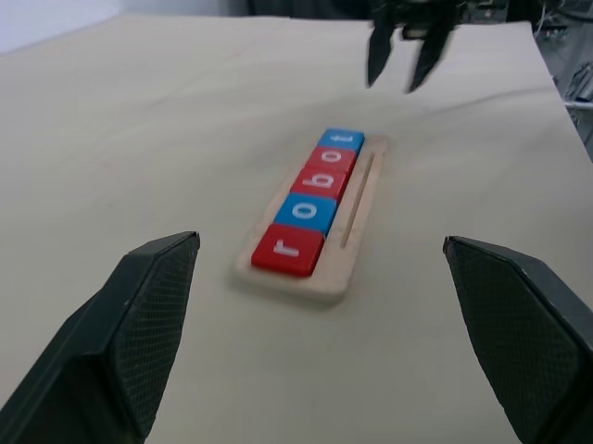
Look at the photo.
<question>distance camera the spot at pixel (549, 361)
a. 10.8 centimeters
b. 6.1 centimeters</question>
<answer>b.</answer>
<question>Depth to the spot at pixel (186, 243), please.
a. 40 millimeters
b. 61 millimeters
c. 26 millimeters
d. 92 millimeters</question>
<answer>d.</answer>
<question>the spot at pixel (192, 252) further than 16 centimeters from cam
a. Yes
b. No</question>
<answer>b.</answer>
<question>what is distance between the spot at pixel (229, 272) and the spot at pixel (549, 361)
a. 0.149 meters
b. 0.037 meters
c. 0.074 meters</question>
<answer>a.</answer>
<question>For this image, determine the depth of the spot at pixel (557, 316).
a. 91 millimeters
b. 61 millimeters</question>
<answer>b.</answer>
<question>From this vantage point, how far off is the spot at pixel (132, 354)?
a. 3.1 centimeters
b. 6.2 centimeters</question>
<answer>b.</answer>
